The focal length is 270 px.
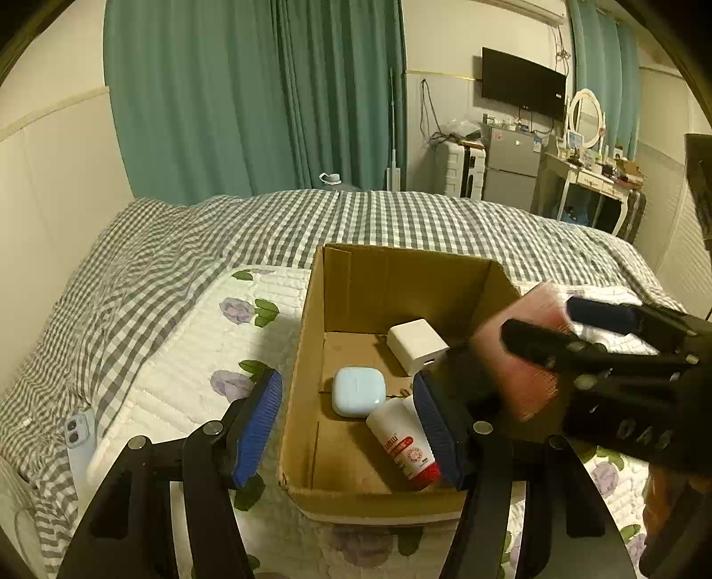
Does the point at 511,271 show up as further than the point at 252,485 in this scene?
Yes

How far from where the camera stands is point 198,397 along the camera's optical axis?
0.195m

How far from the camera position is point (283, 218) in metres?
0.465

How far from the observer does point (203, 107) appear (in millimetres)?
881

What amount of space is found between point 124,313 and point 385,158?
84.97 inches

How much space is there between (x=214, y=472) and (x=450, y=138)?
6.581ft

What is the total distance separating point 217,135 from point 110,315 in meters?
1.206

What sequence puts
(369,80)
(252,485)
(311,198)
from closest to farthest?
(252,485)
(311,198)
(369,80)

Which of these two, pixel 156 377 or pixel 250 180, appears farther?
pixel 250 180

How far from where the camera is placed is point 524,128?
1.256m

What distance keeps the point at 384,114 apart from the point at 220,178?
1.353m

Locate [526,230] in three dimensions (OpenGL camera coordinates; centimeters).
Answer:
(35.6, 14.8, -44.2)

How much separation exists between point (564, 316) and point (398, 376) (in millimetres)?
177

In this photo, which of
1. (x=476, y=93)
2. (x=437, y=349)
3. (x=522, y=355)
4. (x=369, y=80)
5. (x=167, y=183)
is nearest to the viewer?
(x=522, y=355)

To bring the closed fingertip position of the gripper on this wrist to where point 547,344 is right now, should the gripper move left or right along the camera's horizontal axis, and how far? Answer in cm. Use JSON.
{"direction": "right", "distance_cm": 8.6}

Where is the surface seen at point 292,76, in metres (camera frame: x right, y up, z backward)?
(-0.404, 1.719, -1.510)

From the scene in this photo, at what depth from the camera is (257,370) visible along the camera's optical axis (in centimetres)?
25.2

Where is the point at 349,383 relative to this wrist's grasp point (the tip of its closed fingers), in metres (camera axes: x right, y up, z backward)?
(0.004, -0.035, -0.107)

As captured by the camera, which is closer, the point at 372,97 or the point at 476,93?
the point at 476,93

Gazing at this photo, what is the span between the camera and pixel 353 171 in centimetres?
205.2

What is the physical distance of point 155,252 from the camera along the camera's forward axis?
41.1 centimetres

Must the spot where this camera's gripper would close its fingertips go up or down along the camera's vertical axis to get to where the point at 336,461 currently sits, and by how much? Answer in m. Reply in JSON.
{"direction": "down", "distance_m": 0.095}

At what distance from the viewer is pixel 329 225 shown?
45.0 cm

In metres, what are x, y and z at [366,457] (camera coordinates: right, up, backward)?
(0.018, -0.127, -0.204)

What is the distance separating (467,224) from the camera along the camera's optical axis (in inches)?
17.36

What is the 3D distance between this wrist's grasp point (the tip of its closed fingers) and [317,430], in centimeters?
12.1

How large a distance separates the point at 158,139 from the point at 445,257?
111.1 cm
